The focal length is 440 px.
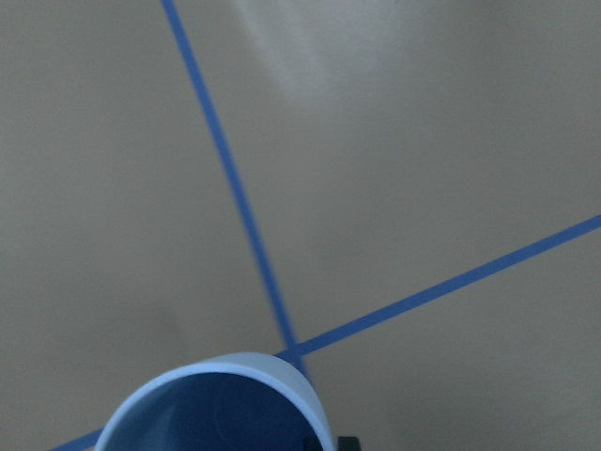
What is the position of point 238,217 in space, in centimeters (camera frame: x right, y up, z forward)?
(-5.2, 0.9, 36.8)

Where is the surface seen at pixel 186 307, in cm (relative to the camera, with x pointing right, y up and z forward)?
(-9.3, -6.5, 35.5)

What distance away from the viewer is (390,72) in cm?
39.2

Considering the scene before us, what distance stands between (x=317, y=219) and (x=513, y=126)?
7.60 inches

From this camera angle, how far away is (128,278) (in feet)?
1.176

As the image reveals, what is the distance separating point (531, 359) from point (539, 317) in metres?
0.035

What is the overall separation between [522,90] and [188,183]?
0.308 metres

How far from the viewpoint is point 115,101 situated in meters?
0.385

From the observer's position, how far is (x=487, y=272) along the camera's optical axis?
14.29 inches

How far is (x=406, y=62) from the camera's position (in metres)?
0.394

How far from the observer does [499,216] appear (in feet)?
1.218

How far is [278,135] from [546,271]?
25.3cm

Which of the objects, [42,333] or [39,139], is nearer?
[42,333]

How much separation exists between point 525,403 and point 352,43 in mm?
337

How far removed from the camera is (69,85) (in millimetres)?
387

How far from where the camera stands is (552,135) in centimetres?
38.6

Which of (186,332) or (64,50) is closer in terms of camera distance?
(186,332)

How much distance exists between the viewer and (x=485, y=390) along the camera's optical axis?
347 mm

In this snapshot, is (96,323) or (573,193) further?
(573,193)

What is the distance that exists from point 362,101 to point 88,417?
0.344 meters

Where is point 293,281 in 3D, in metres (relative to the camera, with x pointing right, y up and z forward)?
(-0.006, -0.044, 0.360)
